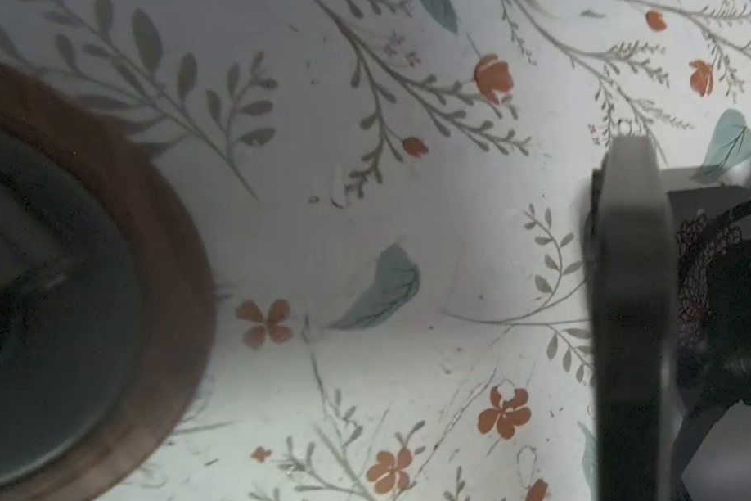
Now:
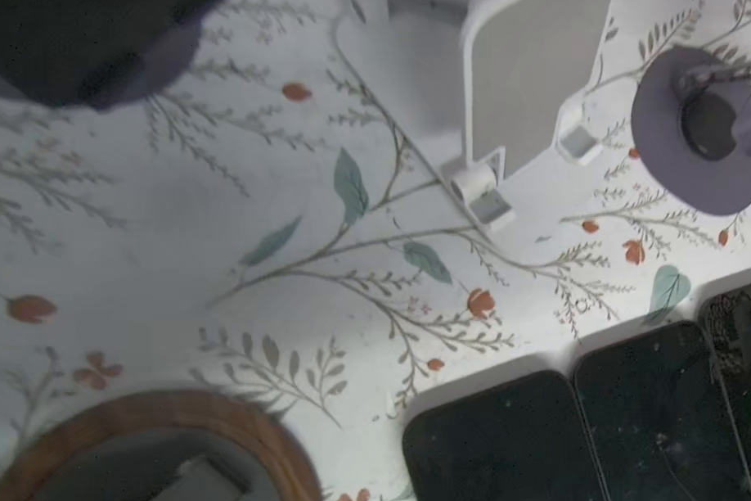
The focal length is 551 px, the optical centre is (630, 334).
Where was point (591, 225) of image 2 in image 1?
[657, 20]
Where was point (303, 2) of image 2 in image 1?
out of view
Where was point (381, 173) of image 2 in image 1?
out of view
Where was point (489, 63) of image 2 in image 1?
out of view
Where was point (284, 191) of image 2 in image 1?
out of view
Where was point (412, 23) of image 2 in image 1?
out of view
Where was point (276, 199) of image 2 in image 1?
out of view
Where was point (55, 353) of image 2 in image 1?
out of view
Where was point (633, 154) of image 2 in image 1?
out of view
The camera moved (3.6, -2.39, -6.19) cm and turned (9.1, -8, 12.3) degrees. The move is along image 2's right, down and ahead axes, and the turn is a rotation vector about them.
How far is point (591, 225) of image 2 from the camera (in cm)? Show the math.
In image 1: (657, 20)
Lens distortion: small, but non-square pixels can throw off triangulation
Estimated depth ≈ 26.0 cm
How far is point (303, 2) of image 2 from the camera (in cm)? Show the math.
In image 1: out of view, so can't triangulate
Estimated depth ≈ 22.2 cm
